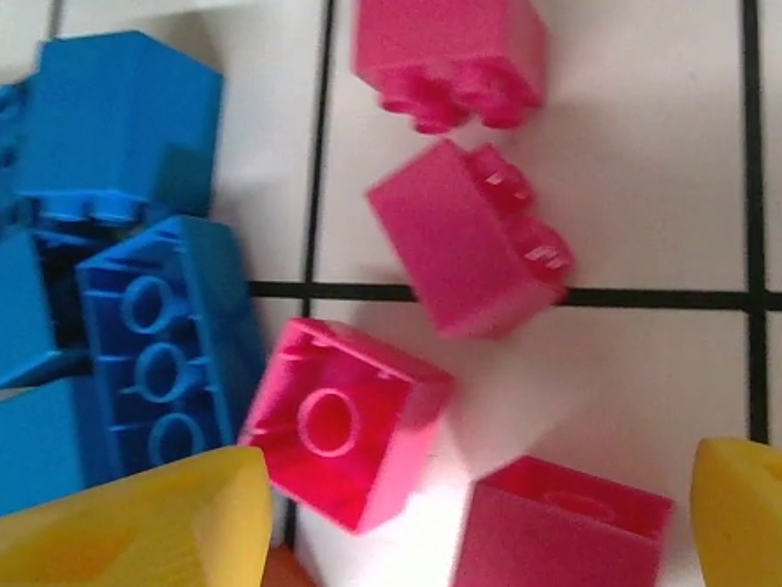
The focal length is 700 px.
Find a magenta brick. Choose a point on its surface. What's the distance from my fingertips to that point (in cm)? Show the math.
Where the fingertips would meet: pixel (476, 481), depth ≈ 9.3 cm
Magenta brick: pixel (561, 547), depth ≈ 10.7 cm
Ahead = object depth − fingertip depth = 10.7 − 9.3 = 1.4 cm
Right of the fingertips ≈ 1.3 cm
Down from the fingertips ≈ 1.6 cm
Total distance = √(ahead² + right² + down²) = √(1.4² + 1.3² + 1.6²) = 2.5 cm
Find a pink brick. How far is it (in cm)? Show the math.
Location: (347, 410)
Edges: (260, 387), (423, 462)
Size in the image = √((423 − 260)² + (462 − 387)²) = 179 px
True size ≈ 3.6 cm
Distance = focal length × true size ÷ size in the image = 700 × 3.6 ÷ 179 = 14.1 cm
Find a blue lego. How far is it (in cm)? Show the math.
Location: (167, 297)
Edges: (93, 356), (257, 325)
Size in the image = √((257 − 93)² + (356 − 325)²) = 167 px
True size ≈ 3.6 cm
Distance = focal length × true size ÷ size in the image = 700 × 3.6 ÷ 167 = 15.1 cm
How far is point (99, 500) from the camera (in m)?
0.074
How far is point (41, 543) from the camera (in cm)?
6.9
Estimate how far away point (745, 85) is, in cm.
13.9
